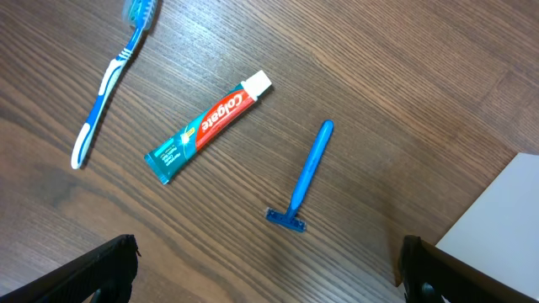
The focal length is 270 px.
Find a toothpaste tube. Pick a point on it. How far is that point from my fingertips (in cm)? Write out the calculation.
Where the fingertips would meet: pixel (267, 249), depth ≈ 9.5 cm
Toothpaste tube: pixel (169, 156), depth ≈ 26.2 cm
Ahead = object depth - fingertip depth = 26.2 - 9.5 = 16.7 cm
Right of the fingertips ≈ -9.5 cm
Down from the fingertips ≈ -2.9 cm
Distance = sqrt(ahead^2 + right^2 + down^2) = sqrt(16.7^2 + (-9.5)^2 + (-2.9)^2) = 19.4 cm
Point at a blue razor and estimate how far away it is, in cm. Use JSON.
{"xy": [285, 219], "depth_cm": 26.8}
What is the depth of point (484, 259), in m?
0.228
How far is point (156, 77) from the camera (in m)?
0.263
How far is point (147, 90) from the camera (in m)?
0.265
